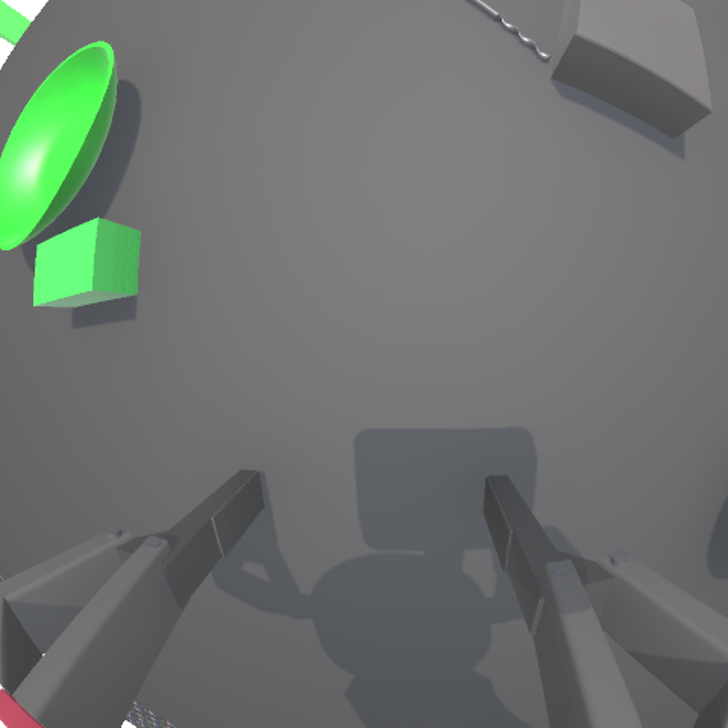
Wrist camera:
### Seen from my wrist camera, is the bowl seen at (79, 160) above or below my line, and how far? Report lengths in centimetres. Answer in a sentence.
In the tool frame, the up-or-down offset from the tool line to the bowl seen at (79, 160) is 13.6 centimetres up.

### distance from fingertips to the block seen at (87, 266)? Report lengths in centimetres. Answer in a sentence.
The straight-line distance between the gripper tips and the block seen at (87, 266) is 13.7 centimetres.

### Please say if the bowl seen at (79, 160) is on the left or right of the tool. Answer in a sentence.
From the hand's current position, the bowl seen at (79, 160) is to the left.

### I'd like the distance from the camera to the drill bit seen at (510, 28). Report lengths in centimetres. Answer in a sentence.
By my estimate, the drill bit seen at (510, 28) is 10.2 centimetres from the camera.

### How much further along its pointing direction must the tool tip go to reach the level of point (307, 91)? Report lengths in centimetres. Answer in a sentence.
Point (307, 91) lies ahead of the gripper tips, along the gripper axis, by 1.0 centimetres.

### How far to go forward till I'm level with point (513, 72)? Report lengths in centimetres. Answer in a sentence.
Point (513, 72) lies ahead of the gripper tips, along the gripper axis, by 0.9 centimetres.

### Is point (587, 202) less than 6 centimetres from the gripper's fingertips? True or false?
False

